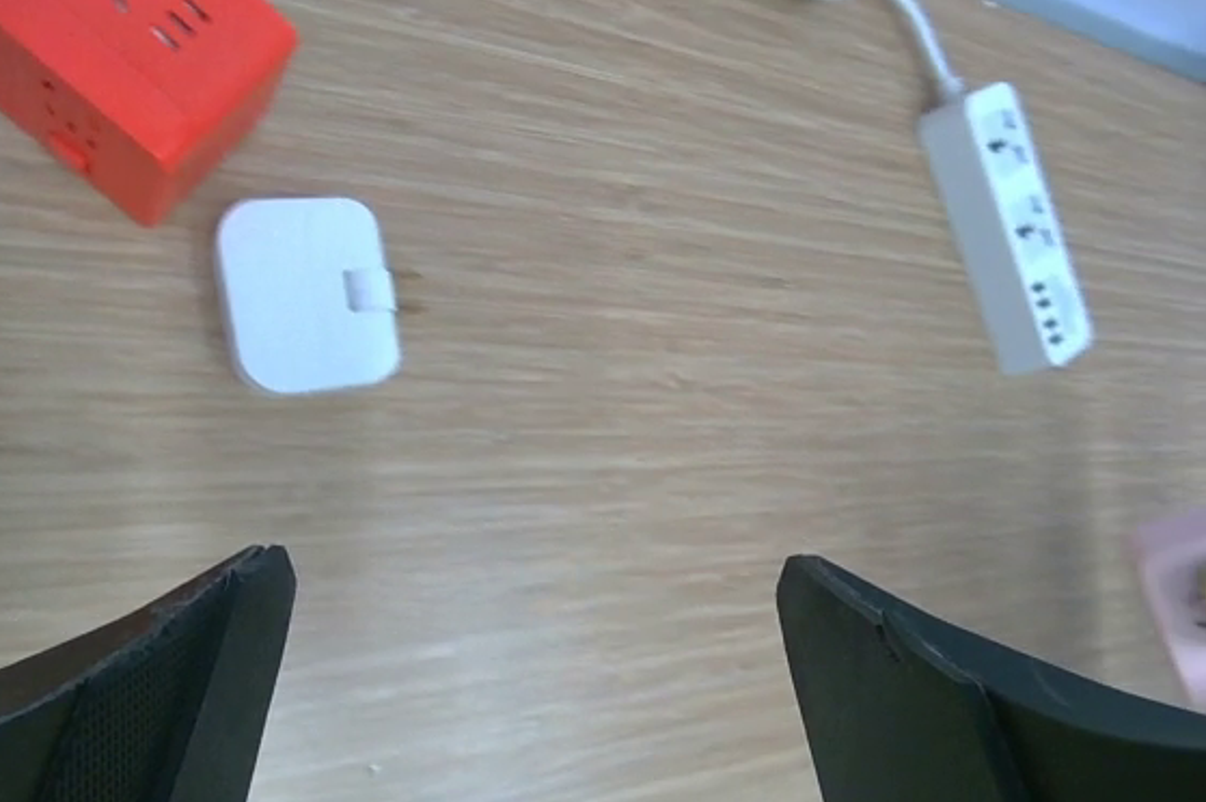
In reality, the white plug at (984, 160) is 6 centimeters wide.
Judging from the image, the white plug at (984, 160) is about 16 centimeters long.
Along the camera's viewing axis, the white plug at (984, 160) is 45 centimeters out.
